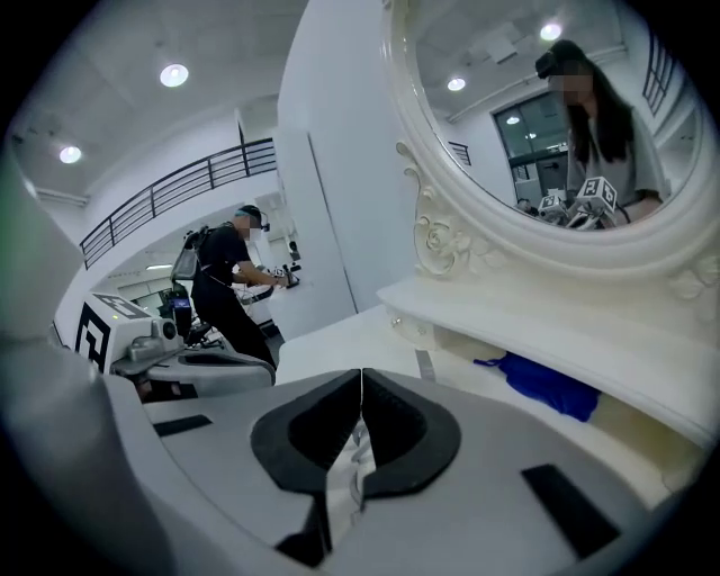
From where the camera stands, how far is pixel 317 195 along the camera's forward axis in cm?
108.7

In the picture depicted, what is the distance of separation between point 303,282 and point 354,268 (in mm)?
683

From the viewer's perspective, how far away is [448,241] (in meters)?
0.30

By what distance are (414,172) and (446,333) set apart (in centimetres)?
32.9

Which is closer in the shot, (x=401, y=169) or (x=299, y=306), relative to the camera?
(x=401, y=169)

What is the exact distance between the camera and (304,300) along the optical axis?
1.21 meters

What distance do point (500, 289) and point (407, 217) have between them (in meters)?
0.28

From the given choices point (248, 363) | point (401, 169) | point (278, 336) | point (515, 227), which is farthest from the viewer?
point (278, 336)

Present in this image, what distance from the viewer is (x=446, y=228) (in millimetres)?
294

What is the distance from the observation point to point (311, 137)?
93.6 cm

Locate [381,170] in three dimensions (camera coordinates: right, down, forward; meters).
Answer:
(0.058, -0.326, 0.420)

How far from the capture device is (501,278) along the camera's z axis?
23.2 cm

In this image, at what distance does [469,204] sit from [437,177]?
0.08 meters

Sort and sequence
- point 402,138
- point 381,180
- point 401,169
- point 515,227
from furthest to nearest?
1. point 381,180
2. point 401,169
3. point 402,138
4. point 515,227

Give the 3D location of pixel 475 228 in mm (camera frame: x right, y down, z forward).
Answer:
(190, -96, 244)

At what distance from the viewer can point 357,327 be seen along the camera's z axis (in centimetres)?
47.0

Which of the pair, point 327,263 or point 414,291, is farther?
point 327,263

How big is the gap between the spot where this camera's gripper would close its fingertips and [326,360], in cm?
29.1

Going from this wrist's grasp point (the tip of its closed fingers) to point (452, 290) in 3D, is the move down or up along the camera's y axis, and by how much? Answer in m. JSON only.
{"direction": "up", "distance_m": 0.045}

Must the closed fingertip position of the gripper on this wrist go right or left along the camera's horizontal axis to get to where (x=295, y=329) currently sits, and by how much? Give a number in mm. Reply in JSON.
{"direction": "left", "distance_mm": 493}

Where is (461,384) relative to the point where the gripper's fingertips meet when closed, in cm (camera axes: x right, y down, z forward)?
(15.7, 9.3, 10.4)

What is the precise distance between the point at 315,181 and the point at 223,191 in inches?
118.25

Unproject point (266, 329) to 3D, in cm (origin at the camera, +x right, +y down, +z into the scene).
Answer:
(-141.5, 63.4, 230.1)

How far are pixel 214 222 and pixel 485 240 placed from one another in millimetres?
4338

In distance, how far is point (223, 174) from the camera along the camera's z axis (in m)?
2.44

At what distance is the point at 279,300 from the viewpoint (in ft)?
3.79

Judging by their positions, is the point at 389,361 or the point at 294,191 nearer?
the point at 389,361
